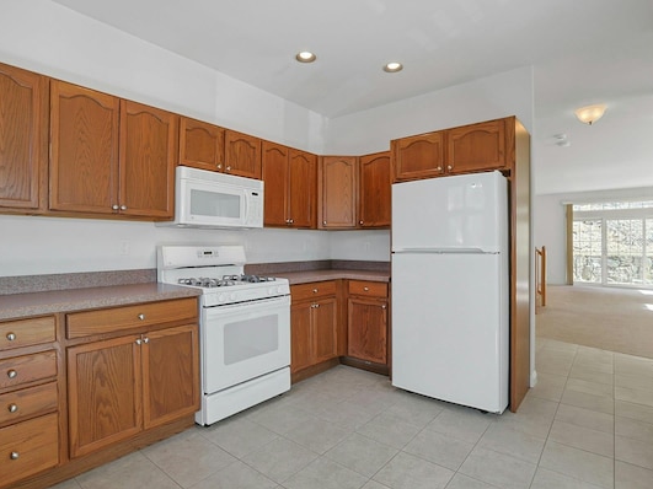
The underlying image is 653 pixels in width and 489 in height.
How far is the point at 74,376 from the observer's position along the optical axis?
1877 mm

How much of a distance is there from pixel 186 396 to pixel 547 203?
10.9 metres

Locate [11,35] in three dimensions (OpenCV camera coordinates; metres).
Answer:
(-1.83, -1.22, 2.17)

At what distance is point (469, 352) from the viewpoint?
102 inches

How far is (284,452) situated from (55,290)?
169 centimetres

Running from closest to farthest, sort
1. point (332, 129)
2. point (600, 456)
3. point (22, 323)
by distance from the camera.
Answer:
point (22, 323) → point (600, 456) → point (332, 129)

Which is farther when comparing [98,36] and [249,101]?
[249,101]

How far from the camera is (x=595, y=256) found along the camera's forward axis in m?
9.88

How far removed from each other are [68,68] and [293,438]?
2738 millimetres

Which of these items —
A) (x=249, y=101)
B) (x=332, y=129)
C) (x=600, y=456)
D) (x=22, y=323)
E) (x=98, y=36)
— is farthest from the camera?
(x=332, y=129)

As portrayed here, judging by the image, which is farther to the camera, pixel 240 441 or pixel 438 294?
pixel 438 294

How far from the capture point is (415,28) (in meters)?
2.56

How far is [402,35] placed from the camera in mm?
2636

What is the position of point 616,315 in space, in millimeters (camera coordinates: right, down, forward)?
(4705, 1146, 6068)

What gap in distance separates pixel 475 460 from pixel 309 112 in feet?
11.6

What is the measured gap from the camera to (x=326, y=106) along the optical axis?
4040 millimetres

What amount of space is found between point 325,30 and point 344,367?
2856mm

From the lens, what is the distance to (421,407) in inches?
109

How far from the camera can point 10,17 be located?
7.09ft

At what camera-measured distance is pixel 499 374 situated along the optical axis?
8.22 feet

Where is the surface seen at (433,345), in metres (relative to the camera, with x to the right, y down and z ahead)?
(0.79, 0.75, 2.77)

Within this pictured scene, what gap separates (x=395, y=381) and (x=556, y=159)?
214 inches

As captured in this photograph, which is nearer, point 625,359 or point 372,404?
point 372,404
